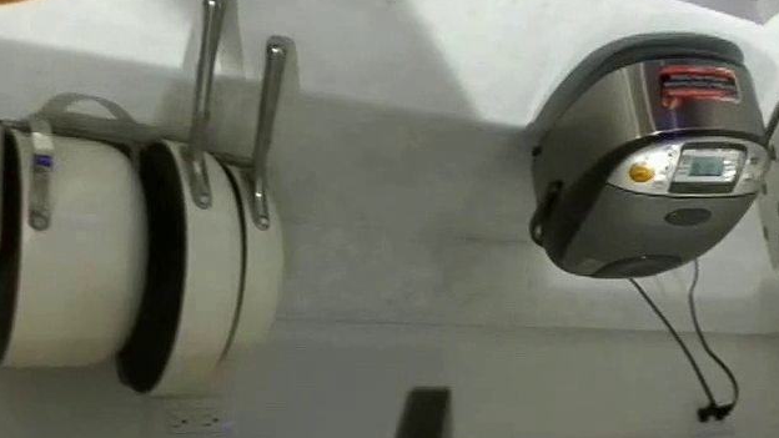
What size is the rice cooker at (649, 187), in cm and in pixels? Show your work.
Actual span ≈ 29.8 cm
Endpoints: (649, 36), (649, 275)
Span in pixels = 275 − 36 = 239 px
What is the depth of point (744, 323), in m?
1.862
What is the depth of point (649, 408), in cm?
166.1
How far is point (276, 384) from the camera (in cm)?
129.0
